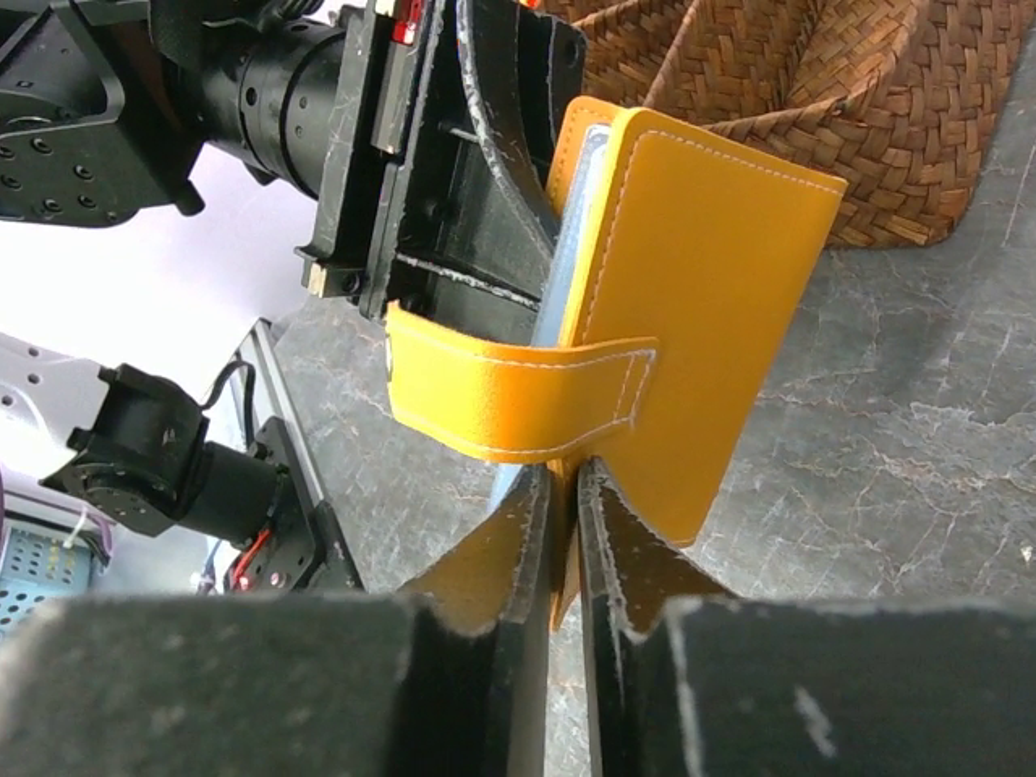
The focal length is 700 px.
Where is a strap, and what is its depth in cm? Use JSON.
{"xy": [517, 403], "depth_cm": 12.2}
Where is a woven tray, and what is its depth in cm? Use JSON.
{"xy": [779, 57], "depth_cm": 34.4}
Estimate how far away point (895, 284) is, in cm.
26.9
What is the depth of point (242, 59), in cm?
22.9
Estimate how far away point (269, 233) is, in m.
0.737
